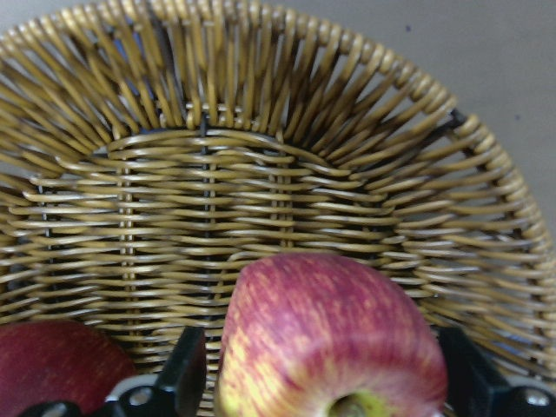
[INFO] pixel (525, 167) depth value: 7.0 inches
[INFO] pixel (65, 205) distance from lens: 7.0 inches
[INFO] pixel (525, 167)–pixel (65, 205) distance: 7.9 inches
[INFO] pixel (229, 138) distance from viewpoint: 6.5 inches
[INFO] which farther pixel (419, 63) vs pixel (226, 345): pixel (419, 63)
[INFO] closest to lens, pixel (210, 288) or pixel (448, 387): pixel (448, 387)
